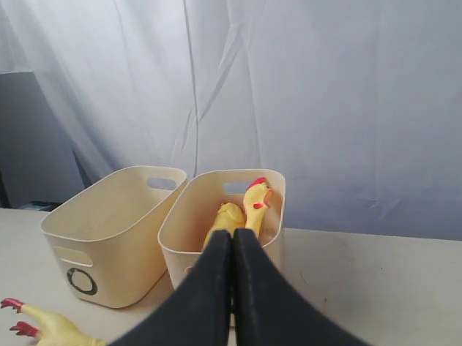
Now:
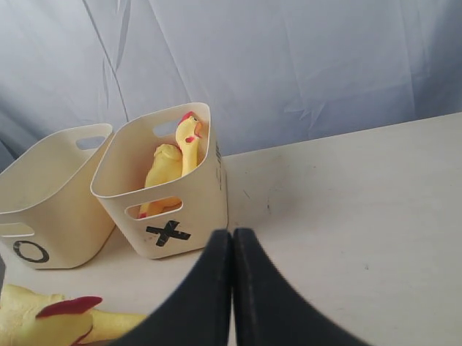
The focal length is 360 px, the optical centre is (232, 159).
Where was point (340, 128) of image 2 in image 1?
[411, 228]
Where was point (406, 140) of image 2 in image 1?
out of view
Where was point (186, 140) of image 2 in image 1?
[254, 205]
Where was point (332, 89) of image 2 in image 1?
[411, 187]
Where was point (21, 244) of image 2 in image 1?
[76, 272]
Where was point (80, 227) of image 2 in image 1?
[134, 270]
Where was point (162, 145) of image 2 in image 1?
[228, 203]
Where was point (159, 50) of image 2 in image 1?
[245, 111]
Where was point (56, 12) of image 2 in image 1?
[162, 60]
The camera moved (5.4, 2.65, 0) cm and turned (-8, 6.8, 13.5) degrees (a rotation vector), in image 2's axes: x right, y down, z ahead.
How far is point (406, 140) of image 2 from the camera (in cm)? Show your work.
Match in image 1: out of view, so can't triangulate
Depth by eye ≈ 64.5 cm
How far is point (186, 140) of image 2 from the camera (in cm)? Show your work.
Match in image 1: (254, 205)
Lens distortion: small
With the camera's turn undone = (254, 205) rotated by (8, -6.8, -13.5) degrees = (216, 154)
Parallax in x = 216 - 186 = 30 px
Pixels from centre = 216 - 232 = -16 px
Depth = (focal length × move right - pixels from centre × move ahead) / parallax = (360 × 5.4 - (-16) × 0) / 30 = (1944 - 0) / 30 = 1944 / 30 = 64.8 cm
